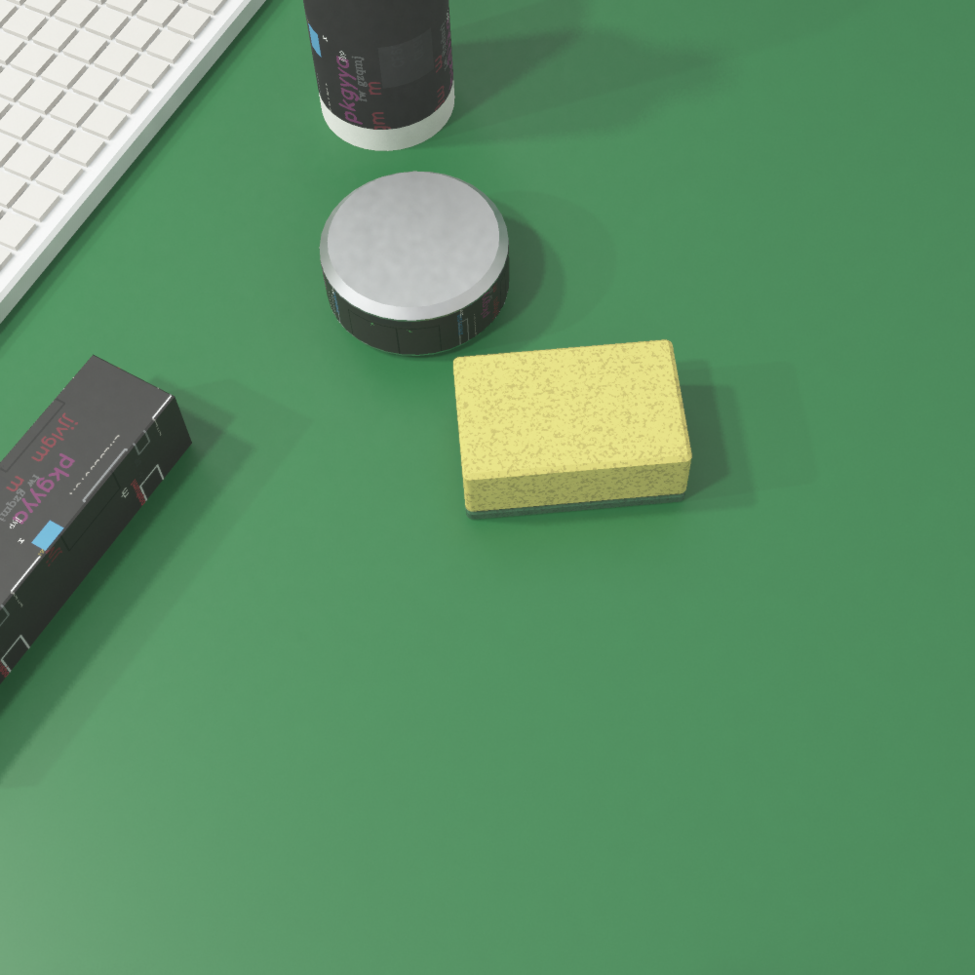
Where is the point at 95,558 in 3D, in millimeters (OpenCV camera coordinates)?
(-164, 30, 640)

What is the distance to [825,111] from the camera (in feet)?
2.491

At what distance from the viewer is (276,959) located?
56.0cm

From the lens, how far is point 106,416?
2.079ft

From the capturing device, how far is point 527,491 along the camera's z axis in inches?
24.87

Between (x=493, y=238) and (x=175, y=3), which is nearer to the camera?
(x=493, y=238)

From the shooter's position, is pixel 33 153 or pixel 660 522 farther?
pixel 33 153

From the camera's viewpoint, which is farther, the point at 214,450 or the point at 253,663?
the point at 214,450

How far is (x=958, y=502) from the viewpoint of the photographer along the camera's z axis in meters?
0.647

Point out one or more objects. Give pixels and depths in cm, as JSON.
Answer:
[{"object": "can", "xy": [415, 262], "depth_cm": 67.5}]

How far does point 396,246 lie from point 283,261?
7.0 centimetres

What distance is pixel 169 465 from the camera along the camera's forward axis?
0.661 metres

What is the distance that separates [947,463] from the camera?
657 millimetres

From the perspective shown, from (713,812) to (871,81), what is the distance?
39.2 centimetres

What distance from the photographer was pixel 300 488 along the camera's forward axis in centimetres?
65.9

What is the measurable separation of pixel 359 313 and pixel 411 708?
179 millimetres

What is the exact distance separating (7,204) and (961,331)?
44.7 cm

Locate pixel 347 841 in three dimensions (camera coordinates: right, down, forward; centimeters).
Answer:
(-5.3, 13.5, 58.1)
